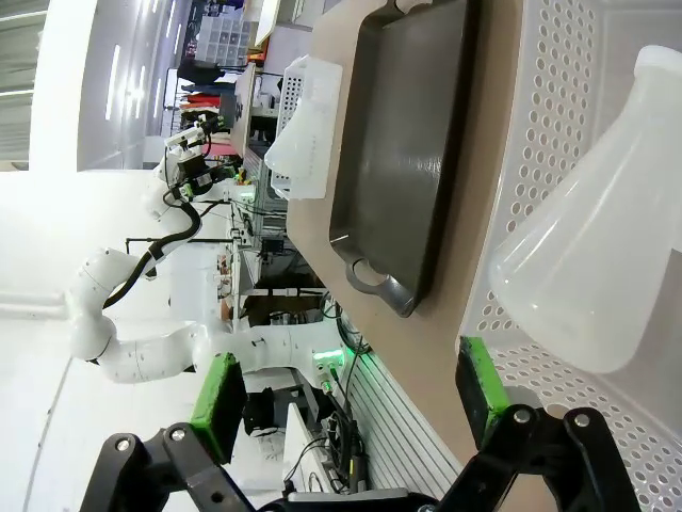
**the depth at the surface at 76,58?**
10.7 ft

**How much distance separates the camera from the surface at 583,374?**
0.8 ft

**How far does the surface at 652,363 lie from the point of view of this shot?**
0.6 ft

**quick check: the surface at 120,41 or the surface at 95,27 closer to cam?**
the surface at 95,27

